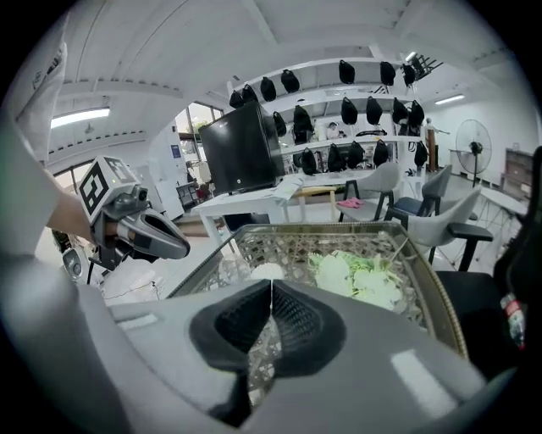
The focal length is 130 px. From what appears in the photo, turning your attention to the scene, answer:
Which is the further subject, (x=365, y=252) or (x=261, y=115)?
(x=261, y=115)

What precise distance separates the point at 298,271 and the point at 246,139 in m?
0.677

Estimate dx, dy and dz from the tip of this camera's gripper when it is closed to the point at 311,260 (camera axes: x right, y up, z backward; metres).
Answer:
(0.115, -0.066, -0.214)

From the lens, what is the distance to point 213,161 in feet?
2.401

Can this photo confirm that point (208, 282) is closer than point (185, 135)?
Yes

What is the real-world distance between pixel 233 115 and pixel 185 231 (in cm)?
268.5

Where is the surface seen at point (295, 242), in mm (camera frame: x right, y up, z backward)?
(81, -86, -413)

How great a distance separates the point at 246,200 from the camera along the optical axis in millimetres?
588

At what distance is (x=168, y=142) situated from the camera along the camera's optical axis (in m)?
3.063

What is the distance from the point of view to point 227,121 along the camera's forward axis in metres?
0.603

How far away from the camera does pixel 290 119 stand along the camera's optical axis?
1.385 meters

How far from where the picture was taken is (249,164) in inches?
26.79

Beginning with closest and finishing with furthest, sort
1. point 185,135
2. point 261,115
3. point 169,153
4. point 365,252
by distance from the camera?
1. point 365,252
2. point 261,115
3. point 169,153
4. point 185,135

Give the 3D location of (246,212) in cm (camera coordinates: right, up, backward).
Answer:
(-12.3, 1.9, -64.7)

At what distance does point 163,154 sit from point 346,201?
4683 mm

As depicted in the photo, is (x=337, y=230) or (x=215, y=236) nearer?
(x=337, y=230)

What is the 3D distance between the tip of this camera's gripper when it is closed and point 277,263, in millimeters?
251

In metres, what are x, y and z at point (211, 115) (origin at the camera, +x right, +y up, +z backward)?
(-2.954, 4.994, -5.022)

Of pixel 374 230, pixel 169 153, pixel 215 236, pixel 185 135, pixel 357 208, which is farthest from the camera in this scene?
pixel 185 135

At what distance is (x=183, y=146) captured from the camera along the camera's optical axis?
378.6cm

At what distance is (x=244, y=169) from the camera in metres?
0.702

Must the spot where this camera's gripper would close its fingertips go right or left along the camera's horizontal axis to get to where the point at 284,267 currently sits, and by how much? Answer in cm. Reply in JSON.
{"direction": "right", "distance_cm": 4.5}

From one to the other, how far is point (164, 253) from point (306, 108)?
1.585 meters

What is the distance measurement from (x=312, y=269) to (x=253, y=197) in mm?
412

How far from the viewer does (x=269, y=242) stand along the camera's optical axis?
445 mm

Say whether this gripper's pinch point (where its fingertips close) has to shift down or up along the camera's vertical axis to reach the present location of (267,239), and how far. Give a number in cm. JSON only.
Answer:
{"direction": "down", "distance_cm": 3.3}

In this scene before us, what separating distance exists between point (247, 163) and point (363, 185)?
1.138m
